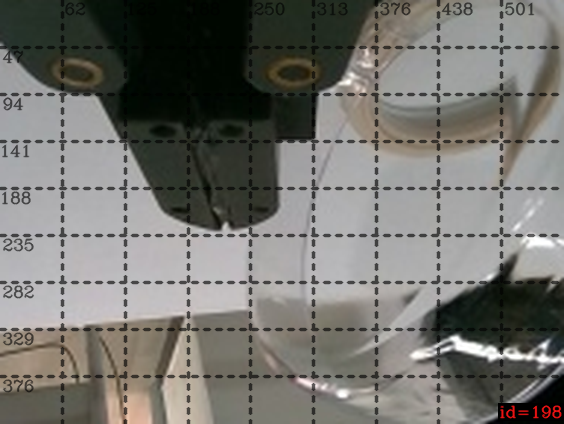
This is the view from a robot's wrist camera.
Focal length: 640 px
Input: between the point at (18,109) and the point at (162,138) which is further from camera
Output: the point at (18,109)
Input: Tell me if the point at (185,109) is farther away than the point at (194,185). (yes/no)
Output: no
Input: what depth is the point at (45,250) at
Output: about 37.2 centimeters
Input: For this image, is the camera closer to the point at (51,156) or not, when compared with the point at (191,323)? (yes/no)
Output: yes
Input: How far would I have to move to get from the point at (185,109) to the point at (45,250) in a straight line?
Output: about 32.0 centimeters
